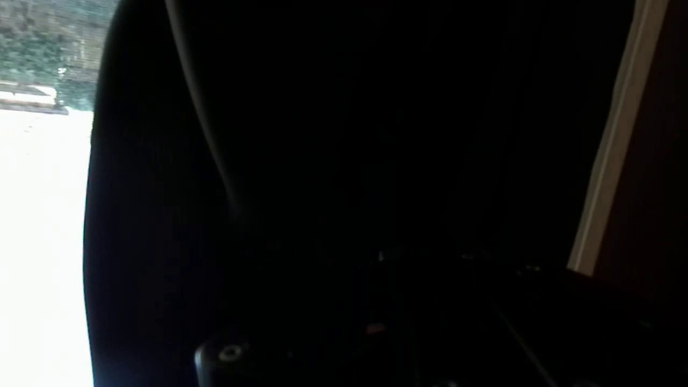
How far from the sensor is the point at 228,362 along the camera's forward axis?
0.271 ft

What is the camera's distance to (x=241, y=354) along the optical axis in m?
0.09

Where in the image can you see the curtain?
(150, 188)
